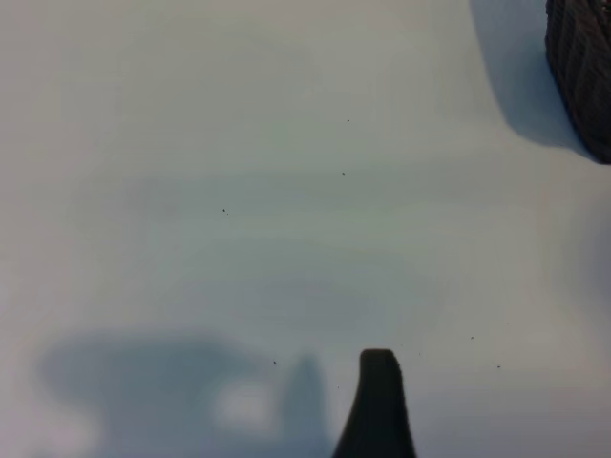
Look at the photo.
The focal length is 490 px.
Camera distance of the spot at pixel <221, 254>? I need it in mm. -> 289
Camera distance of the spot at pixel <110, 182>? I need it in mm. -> 312
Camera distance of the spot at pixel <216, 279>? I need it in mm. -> 282
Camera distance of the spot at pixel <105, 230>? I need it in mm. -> 297
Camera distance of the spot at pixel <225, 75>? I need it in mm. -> 355
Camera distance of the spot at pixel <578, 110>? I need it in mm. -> 326
